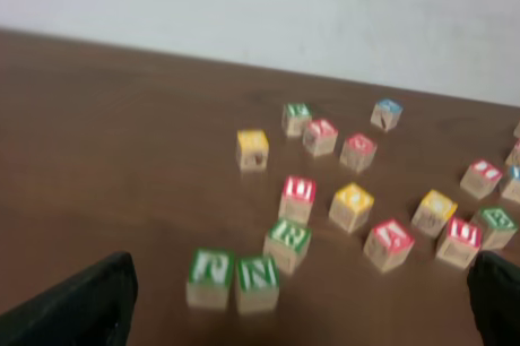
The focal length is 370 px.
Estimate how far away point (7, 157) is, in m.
0.366
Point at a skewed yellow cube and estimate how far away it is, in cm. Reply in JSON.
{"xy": [253, 146], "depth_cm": 39.7}
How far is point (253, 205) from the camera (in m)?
0.370
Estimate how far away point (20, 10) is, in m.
0.571
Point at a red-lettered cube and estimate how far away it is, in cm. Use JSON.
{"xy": [389, 244], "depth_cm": 31.8}
